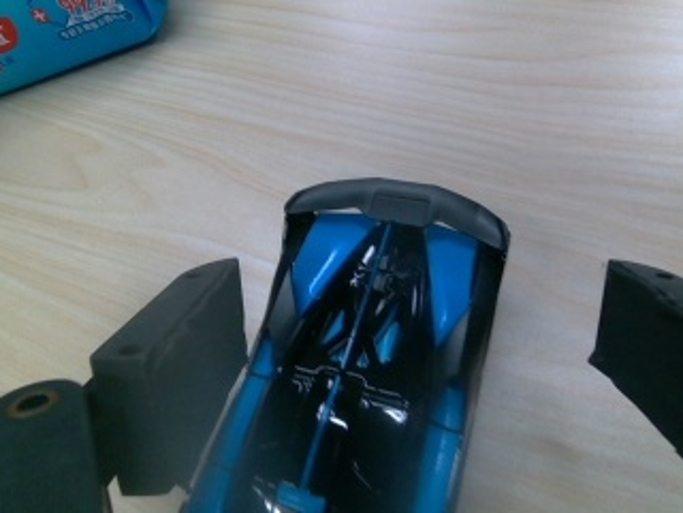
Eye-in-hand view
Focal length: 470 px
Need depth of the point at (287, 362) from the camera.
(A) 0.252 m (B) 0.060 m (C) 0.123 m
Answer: (C) 0.123 m
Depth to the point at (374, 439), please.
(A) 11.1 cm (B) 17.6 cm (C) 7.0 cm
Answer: (A) 11.1 cm
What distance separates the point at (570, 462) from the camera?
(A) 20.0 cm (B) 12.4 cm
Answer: (B) 12.4 cm
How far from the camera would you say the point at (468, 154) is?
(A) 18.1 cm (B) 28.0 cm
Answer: (A) 18.1 cm
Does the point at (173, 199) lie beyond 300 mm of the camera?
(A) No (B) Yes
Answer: (A) No
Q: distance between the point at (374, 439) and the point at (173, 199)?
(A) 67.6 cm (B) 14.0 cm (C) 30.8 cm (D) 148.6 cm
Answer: (B) 14.0 cm
